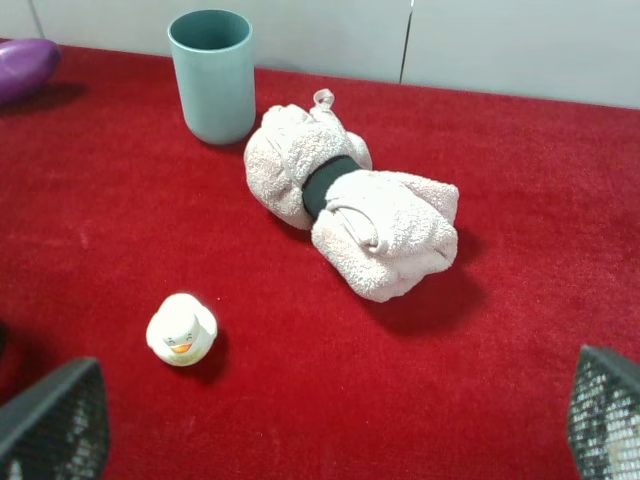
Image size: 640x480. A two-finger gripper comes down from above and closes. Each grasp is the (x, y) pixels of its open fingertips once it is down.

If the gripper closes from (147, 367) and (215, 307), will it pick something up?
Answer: Yes

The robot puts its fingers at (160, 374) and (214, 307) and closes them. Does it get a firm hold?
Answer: Yes

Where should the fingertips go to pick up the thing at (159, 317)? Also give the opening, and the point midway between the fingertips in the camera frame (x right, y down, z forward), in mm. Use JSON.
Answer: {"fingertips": [[134, 350], [231, 323]], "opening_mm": 67, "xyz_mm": [-96, 67, 424]}

